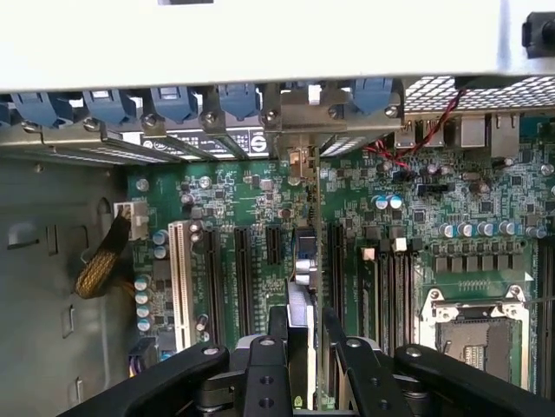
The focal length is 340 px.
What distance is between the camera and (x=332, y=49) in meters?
0.073

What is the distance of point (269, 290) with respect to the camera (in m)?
0.230

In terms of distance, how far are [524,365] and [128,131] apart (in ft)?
0.937

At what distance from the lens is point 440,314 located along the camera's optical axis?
226mm

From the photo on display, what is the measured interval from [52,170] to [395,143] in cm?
18.7

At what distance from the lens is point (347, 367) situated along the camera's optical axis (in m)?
0.091

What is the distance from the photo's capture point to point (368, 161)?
8.84 inches

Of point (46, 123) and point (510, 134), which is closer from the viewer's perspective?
point (46, 123)

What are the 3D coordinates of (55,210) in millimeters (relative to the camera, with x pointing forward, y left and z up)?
(163, 107, 1)

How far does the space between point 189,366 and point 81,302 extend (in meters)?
0.121

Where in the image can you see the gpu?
[310, 261]

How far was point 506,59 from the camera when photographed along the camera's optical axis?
0.243 ft

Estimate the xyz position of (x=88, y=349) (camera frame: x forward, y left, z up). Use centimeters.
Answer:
(18.5, 10.3, -7.5)

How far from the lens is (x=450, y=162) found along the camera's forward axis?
0.224 m

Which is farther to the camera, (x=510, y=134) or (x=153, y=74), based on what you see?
(x=510, y=134)

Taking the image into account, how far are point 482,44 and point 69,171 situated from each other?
7.20 inches

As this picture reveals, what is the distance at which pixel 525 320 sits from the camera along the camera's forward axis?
231 mm

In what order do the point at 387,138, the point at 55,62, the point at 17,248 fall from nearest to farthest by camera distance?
1. the point at 55,62
2. the point at 17,248
3. the point at 387,138

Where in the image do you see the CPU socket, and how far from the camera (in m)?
(473, 343), 0.231 m
